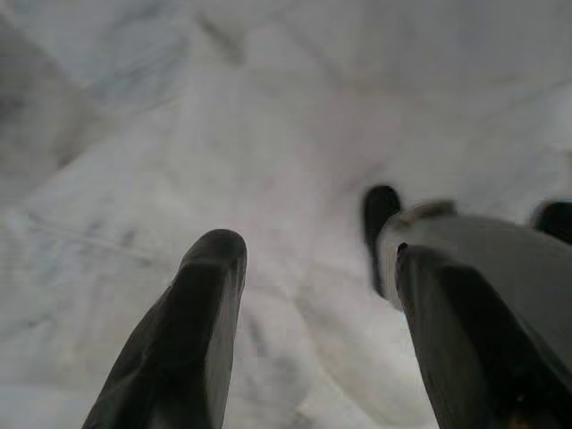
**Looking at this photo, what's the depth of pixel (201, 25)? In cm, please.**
63.2

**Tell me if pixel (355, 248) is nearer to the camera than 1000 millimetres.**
Yes

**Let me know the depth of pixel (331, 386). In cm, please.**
69.5

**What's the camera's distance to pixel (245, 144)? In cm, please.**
64.4

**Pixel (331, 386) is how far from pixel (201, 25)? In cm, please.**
70.6

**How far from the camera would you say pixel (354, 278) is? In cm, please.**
66.3

